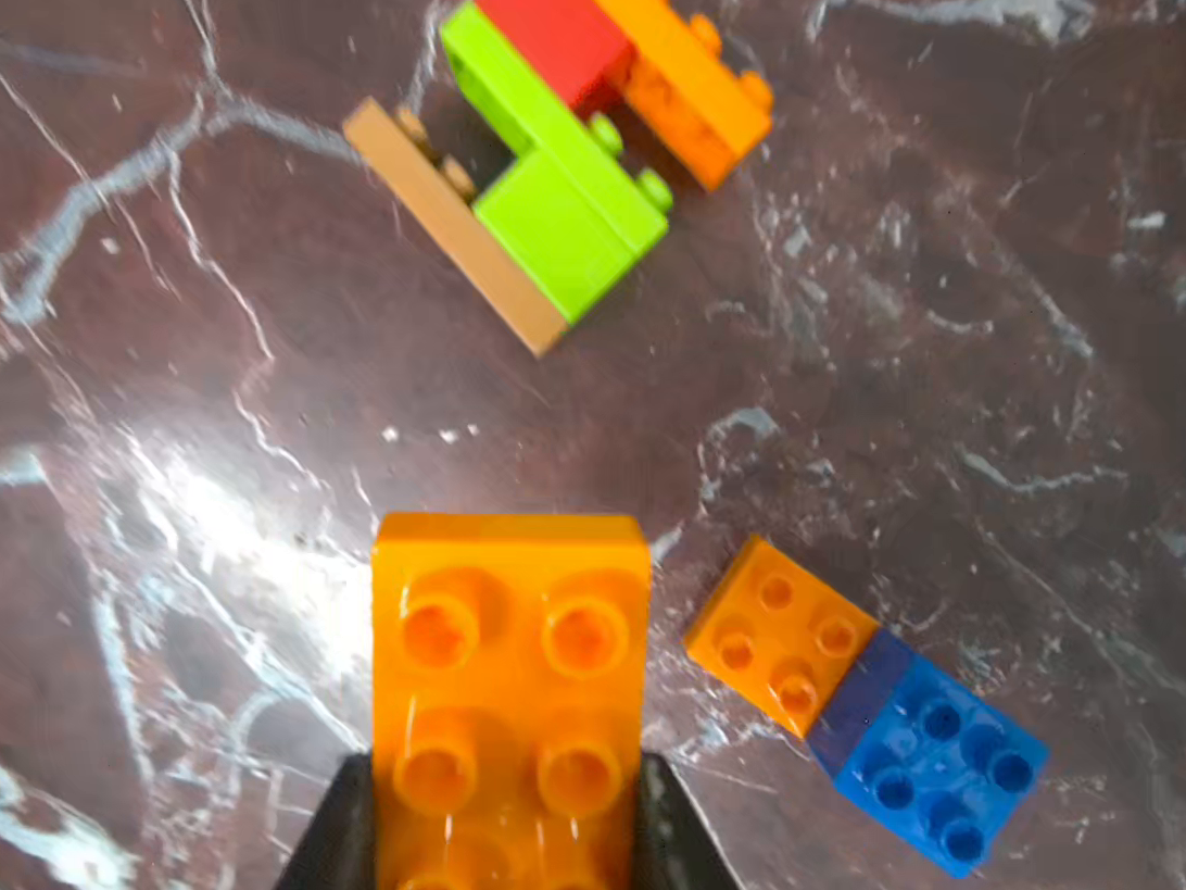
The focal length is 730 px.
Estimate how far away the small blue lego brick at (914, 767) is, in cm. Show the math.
Real span ≈ 3.1 cm
Edge pixels: (878, 819), (969, 691)
Apparent span = √((969 − 878)² + (819 − 691)²) = 157 px
Distance = focal length × real span / apparent span = 730 × 3.1 / 157 = 14.4 cm
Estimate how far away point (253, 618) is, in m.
0.196
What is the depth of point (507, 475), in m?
0.190
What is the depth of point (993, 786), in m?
0.147
